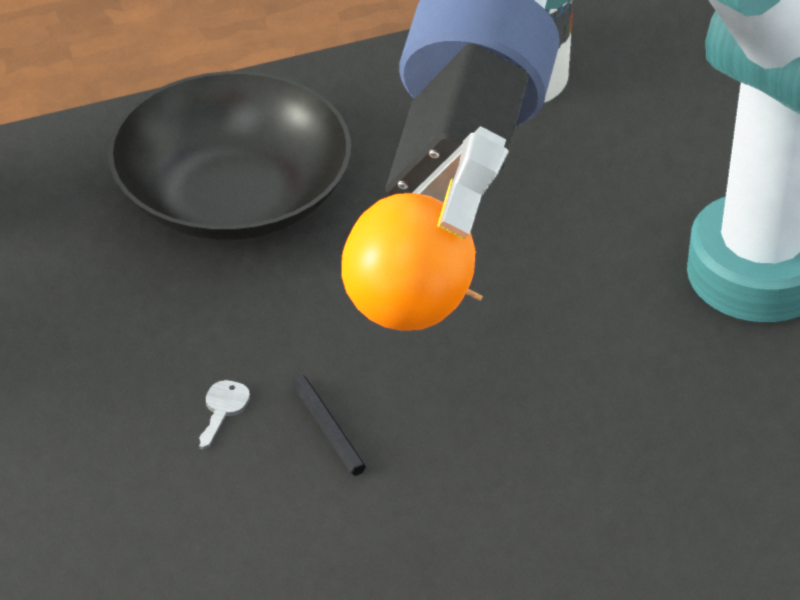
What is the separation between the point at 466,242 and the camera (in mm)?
1104

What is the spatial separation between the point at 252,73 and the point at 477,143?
1.461 ft

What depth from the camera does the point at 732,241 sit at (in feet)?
4.595

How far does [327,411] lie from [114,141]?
0.804ft

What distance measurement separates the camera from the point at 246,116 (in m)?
1.523

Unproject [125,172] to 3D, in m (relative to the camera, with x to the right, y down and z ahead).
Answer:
(-0.170, -0.079, 1.469)

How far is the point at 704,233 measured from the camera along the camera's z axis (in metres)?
1.415

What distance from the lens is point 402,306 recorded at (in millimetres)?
1095

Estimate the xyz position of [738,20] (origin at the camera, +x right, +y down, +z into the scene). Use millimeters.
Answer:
(176, -146, 1233)

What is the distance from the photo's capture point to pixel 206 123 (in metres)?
1.521

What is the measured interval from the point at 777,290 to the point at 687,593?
21.5cm

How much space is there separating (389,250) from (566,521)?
273mm

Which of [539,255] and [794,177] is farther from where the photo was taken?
[539,255]

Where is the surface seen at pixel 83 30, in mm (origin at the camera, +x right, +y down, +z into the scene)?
(-409, -348, 3054)

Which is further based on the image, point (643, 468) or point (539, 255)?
point (539, 255)

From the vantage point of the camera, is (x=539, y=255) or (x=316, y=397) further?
(x=539, y=255)

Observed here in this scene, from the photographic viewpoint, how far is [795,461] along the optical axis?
4.369ft

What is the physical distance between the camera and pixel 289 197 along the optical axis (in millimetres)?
1484

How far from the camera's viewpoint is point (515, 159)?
4.977 ft

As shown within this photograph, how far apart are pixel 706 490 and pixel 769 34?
0.257 m

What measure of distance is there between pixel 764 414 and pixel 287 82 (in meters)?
0.381
